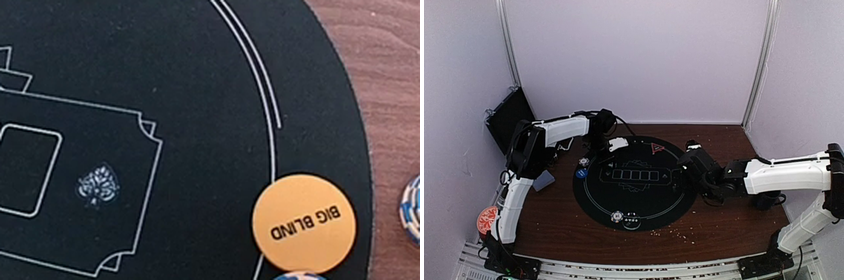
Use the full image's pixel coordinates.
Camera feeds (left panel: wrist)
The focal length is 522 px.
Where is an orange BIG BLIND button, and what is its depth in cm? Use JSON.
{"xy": [302, 222], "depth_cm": 23.4}
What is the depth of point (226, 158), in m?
0.25
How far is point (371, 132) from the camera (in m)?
0.27
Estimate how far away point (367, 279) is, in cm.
22.8
